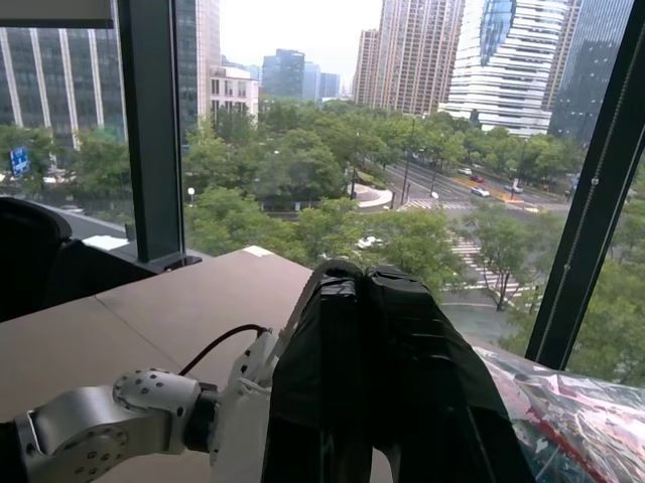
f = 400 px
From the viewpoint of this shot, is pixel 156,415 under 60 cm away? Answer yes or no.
Yes.
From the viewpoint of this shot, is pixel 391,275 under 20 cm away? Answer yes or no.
Yes.
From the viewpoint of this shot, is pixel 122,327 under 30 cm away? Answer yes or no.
No.
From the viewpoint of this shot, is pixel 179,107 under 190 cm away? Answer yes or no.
Yes.
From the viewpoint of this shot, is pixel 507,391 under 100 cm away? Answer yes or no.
Yes.
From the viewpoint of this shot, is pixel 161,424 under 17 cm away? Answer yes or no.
No.
